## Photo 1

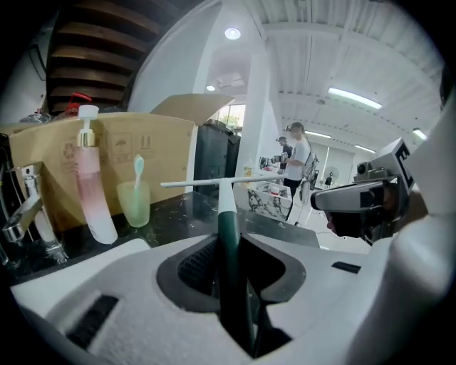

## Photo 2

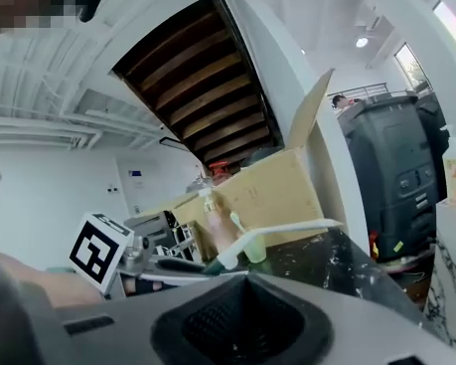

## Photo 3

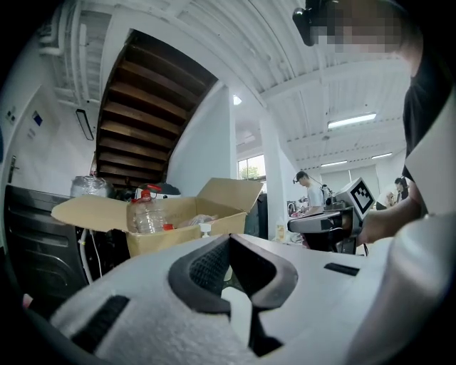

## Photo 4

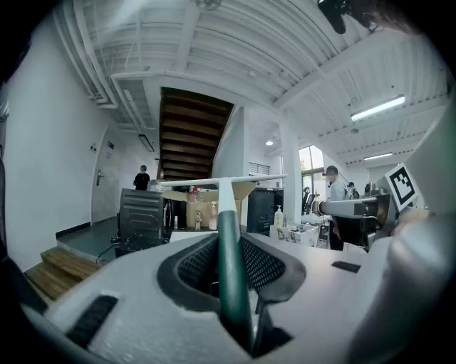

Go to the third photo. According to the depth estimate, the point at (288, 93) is 1.296 m from the camera.
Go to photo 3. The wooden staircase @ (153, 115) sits 1.237 m from the camera.
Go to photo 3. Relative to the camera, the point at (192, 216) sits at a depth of 0.908 m.
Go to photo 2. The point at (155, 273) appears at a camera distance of 0.157 m.
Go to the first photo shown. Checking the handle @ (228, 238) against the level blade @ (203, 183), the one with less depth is the handle.
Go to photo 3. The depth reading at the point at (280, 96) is 1.370 m.
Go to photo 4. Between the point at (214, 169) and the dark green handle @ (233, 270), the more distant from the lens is the point at (214, 169).
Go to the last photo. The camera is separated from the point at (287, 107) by 1.746 m.
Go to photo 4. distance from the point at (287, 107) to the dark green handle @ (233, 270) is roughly 2.565 m
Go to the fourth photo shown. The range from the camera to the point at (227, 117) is 1.886 m.
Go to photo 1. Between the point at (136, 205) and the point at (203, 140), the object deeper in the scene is the point at (203, 140).
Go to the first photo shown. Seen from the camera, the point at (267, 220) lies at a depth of 0.320 m.
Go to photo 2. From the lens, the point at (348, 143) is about 0.703 m away.
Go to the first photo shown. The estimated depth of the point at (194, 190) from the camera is 0.957 m.
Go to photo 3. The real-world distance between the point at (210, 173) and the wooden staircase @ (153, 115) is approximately 1.264 m.
